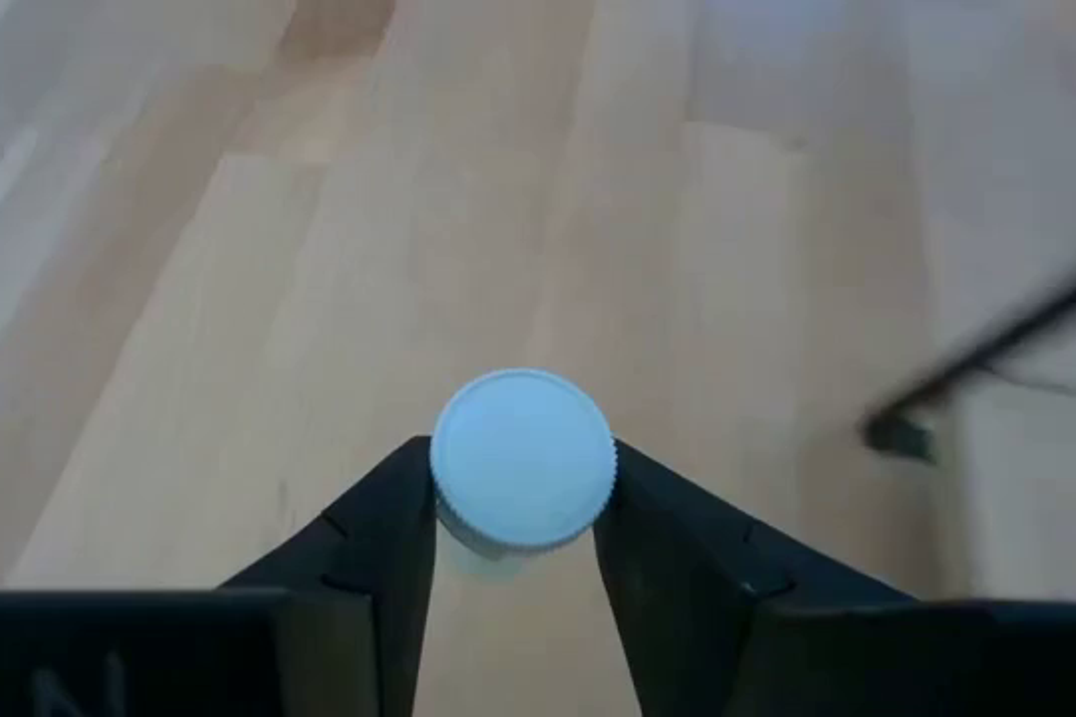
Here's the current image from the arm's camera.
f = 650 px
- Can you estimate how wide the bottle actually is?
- 1.0 inches
